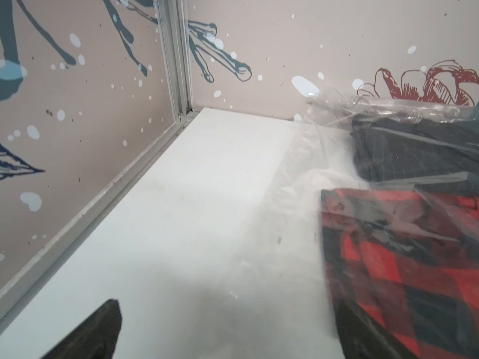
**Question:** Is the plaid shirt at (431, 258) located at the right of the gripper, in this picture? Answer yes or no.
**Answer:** Yes

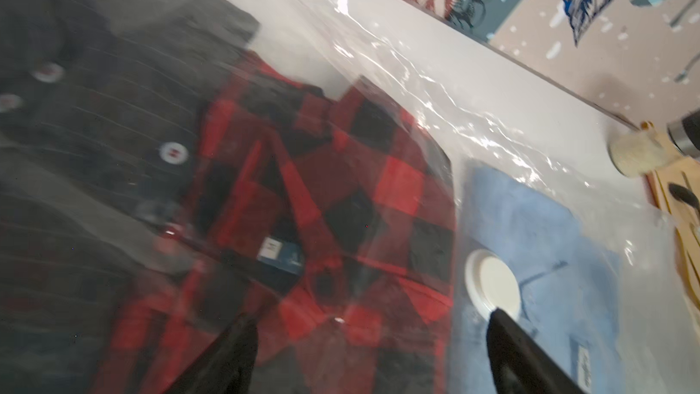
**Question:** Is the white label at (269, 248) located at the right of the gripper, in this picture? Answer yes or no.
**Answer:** No

